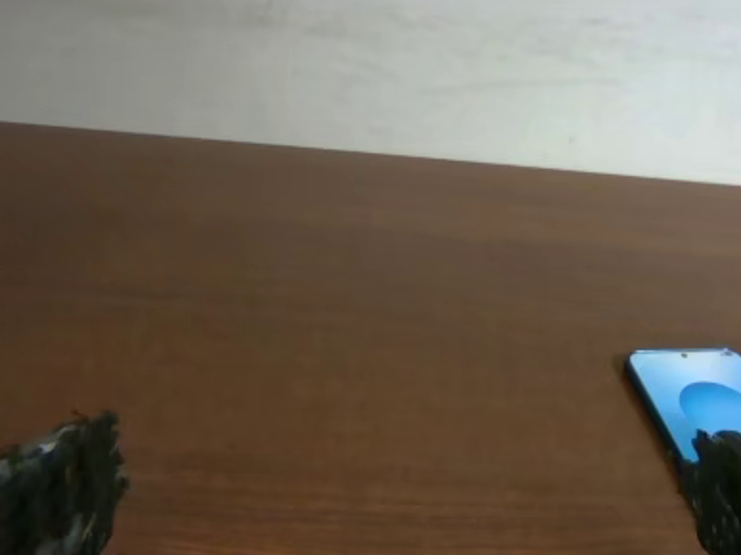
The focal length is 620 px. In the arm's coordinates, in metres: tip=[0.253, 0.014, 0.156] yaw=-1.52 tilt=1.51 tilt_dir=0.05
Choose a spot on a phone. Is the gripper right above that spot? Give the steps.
Phone: at (703, 391)
Spot straight below the gripper: below the image
Gap right in the image ≈ 0.172 m
Gap up in the image ≈ 0.194 m
Image right, in the arm's axes = (cos(yaw), sin(yaw)) = (cos(-1.52), sin(-1.52)) = (0.051, -0.999)
Image up, in the arm's axes = (-sin(yaw), cos(yaw)) = (0.999, 0.051)
Move = gap right × image right + gap up × image up = 0.172 × (0.051, -0.999) + 0.194 × (0.999, 0.051) = (0.203, -0.162) m
New position = tip + move = (0.253, 0.014) + (0.203, -0.162) = (0.456, -0.148) m
Length of the move = √(0.203² + (-0.162)²) = 0.260 m
Lined up (within 0.02 m)? 0.260 ≥ 0.02, so no
